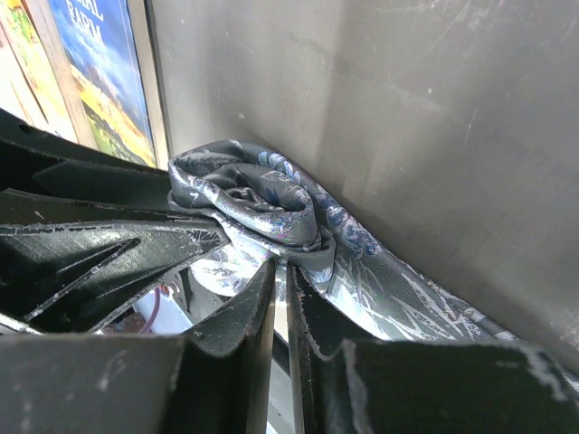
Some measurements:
Query: Find the distance between the surface at (315, 102) and the camera. Use cm.
Result: Approx. 12.1 cm
Query: Compared to the surface at (488, 389), how much farther from the lens is the surface at (194, 196) in cm?
Result: Approx. 10.8 cm
Query: I'm wondering how far the surface at (194, 196) is from the surface at (431, 248). Use cm.
Result: Approx. 8.8 cm
Query: What's the range from the camera to the surface at (135, 135) in cm?
Result: Approx. 24.7 cm
Query: Compute the depth of the surface at (525, 246) in camera coordinates. Use cm.
Result: Approx. 8.9 cm
Query: Report the point-to-point distance between the surface at (315, 102) and the surface at (488, 389). Use cm.
Result: Approx. 10.6 cm
Query: Along the viewing direction, how far away is the surface at (529, 338) in cm?
Result: Approx. 9.9 cm
Query: distance the surface at (135, 135) and the surface at (529, 338)
Use cm.
Result: Approx. 24.8 cm
